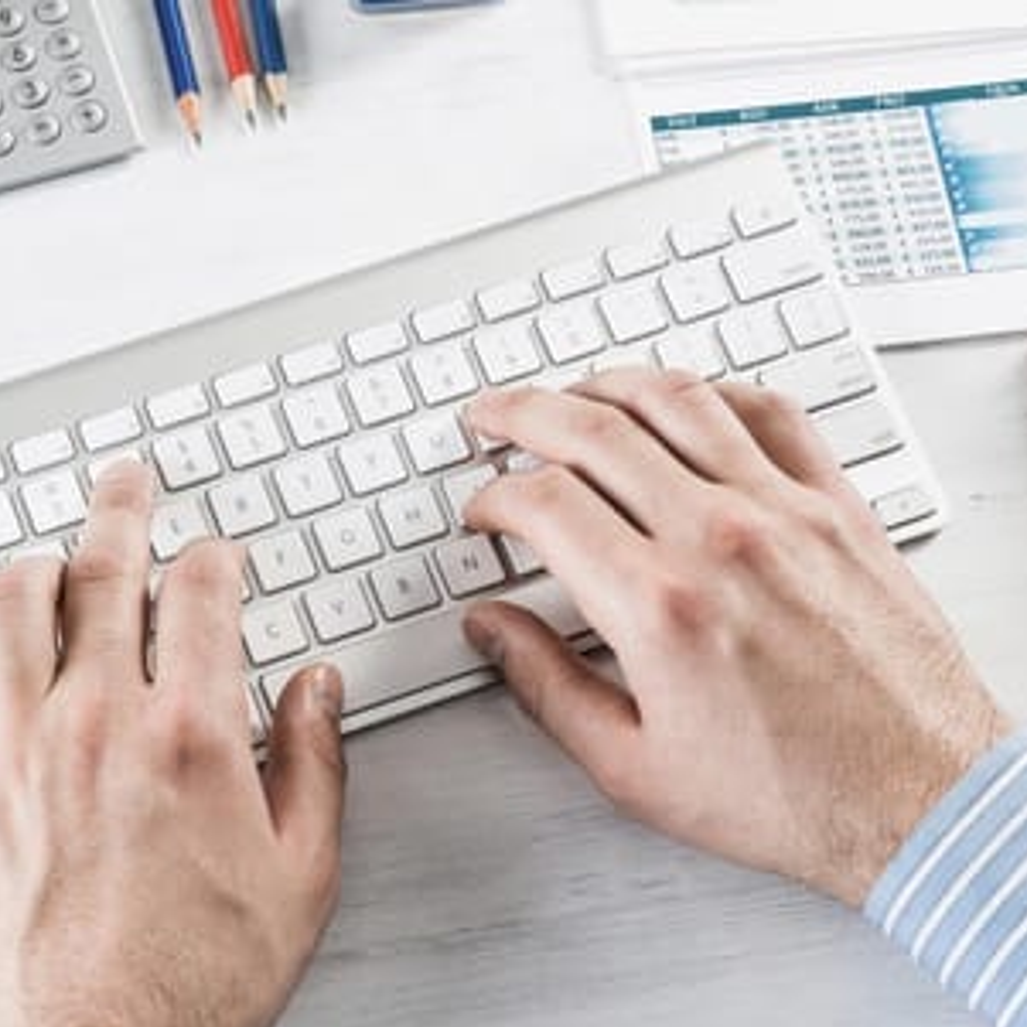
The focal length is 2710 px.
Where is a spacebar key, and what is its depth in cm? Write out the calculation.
Position in the image: (428, 649)
Endpoints: (271, 704), (571, 602)
Apparent span = √((571 - 271)² + (704 - 602)²) = 317 px
Physical span ≈ 8.8 cm
Distance = focal length · physical span / apparent span = 2710 · 8.8 / 317 = 75.2 cm
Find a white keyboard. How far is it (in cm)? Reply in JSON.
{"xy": [387, 424], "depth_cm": 76.5}
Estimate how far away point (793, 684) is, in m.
0.726
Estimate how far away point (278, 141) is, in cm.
82.1
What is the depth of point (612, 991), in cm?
74.3
